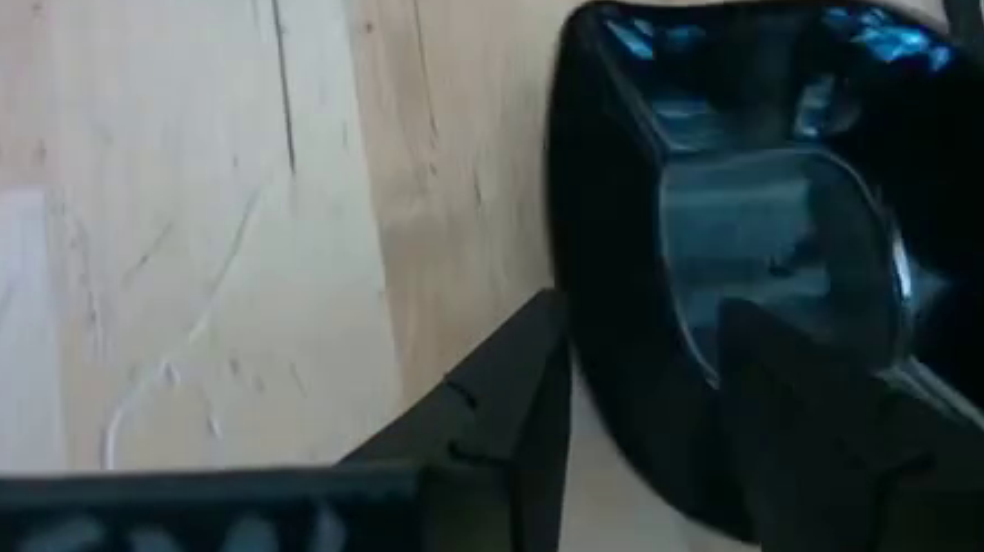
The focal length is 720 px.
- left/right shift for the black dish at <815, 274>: Right: 3.2 cm.
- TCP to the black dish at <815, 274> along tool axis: 2.3 cm.
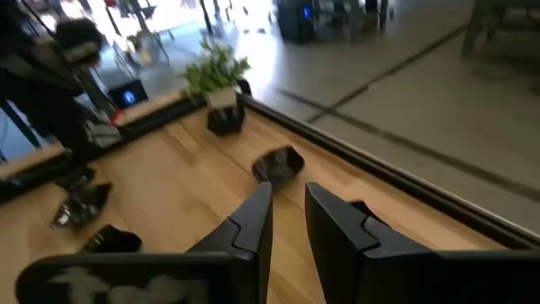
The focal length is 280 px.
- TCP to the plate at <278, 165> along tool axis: 33.7 cm.
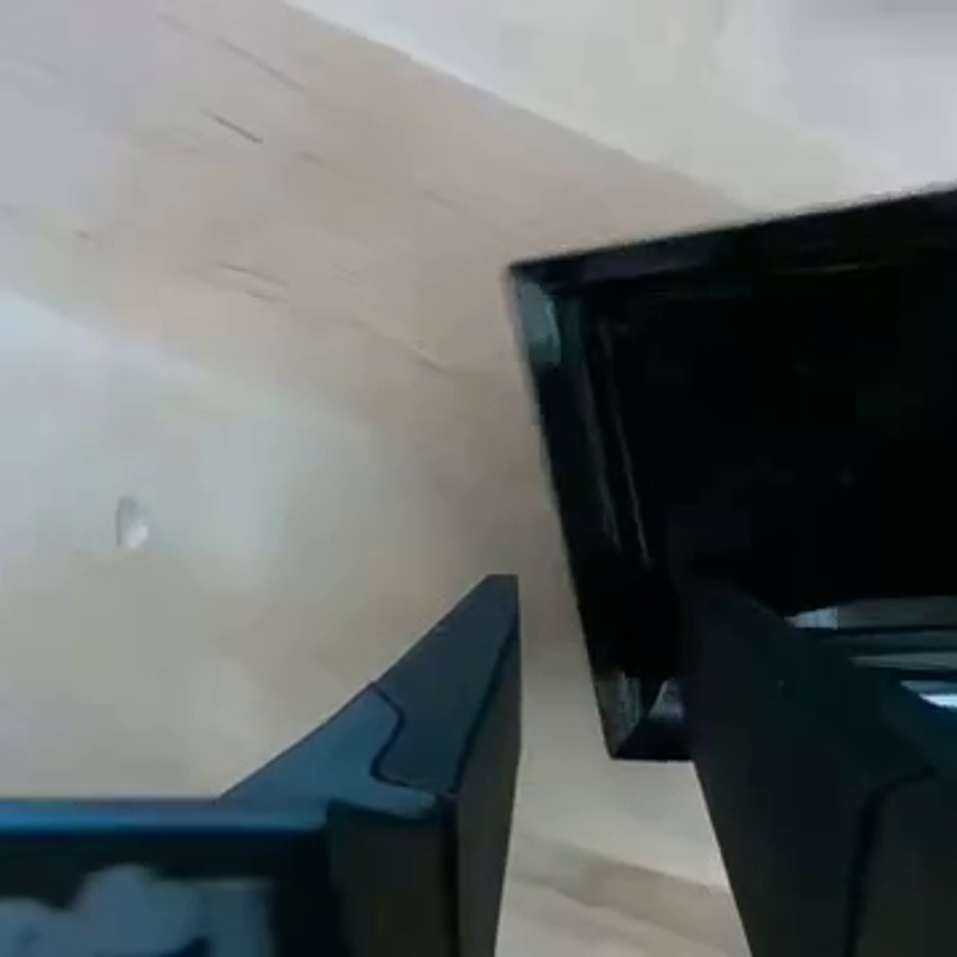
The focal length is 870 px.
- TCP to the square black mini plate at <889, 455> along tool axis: 0.9 cm.
